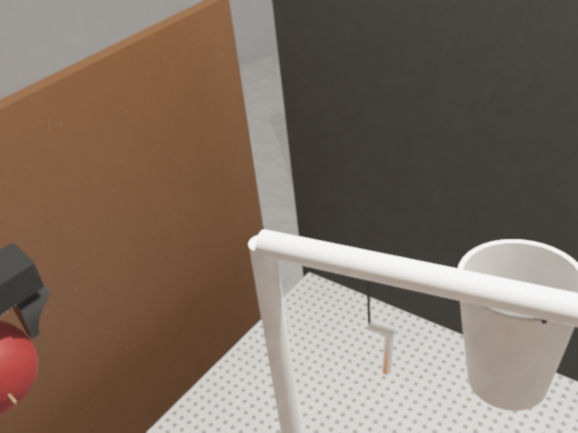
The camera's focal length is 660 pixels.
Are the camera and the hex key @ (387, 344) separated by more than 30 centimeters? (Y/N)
Y

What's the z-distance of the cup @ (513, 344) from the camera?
42.2 centimeters

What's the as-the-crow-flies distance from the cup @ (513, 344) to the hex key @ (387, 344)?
8.6 centimeters

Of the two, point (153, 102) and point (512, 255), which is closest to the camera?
point (512, 255)

